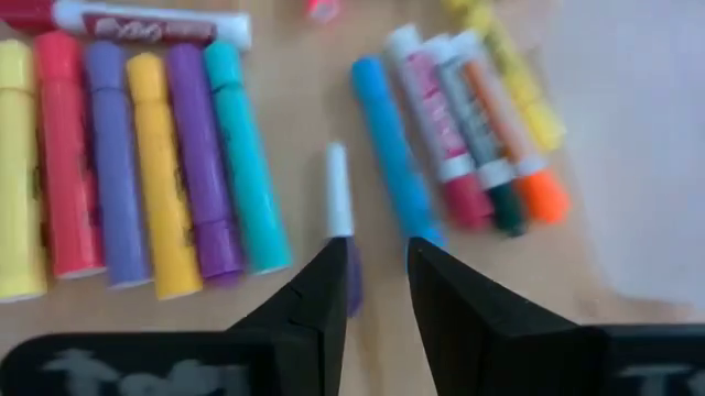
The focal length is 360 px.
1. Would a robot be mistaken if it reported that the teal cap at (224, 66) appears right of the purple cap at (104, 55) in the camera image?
No
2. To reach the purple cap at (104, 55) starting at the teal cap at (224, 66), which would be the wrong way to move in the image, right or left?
Right
